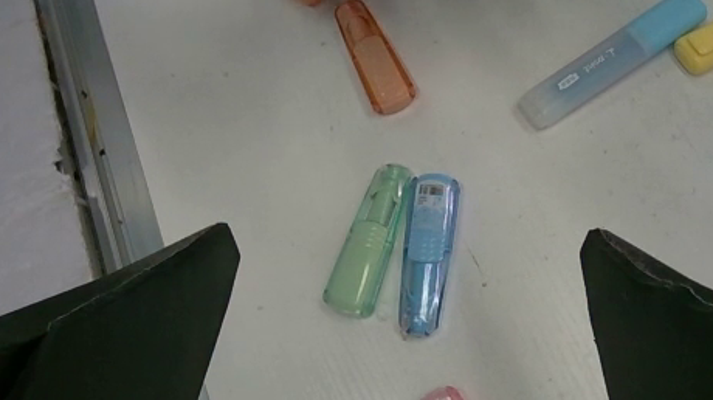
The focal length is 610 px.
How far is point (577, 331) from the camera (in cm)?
30.0
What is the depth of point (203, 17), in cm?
40.9
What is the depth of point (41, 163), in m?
0.380
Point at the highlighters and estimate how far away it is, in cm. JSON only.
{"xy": [433, 255], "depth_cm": 31.1}
